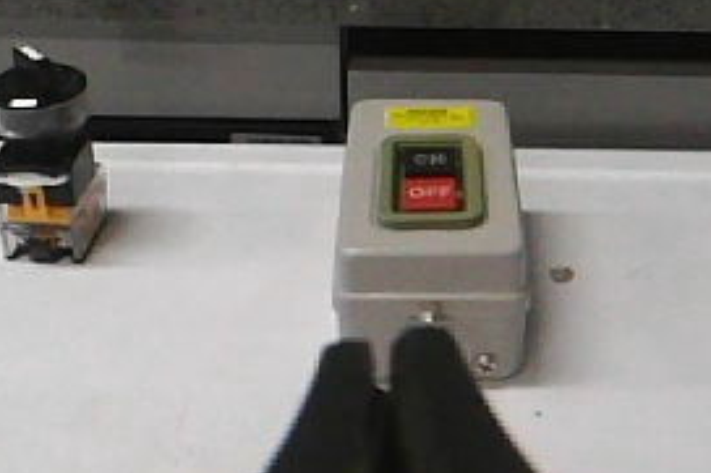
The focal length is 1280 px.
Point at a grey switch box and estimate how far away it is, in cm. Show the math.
Position in the image: (427, 205)
Edge pixels: (338, 239), (524, 239)
Span in pixels = 524 − 338 = 186 px
Physical span ≈ 5.5 cm
Depth = focal length × physical span / span in pixels = 1280 × 5.5 / 186 = 37.8 cm
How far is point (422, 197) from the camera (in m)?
0.399
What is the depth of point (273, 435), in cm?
38.1
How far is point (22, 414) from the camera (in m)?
0.391
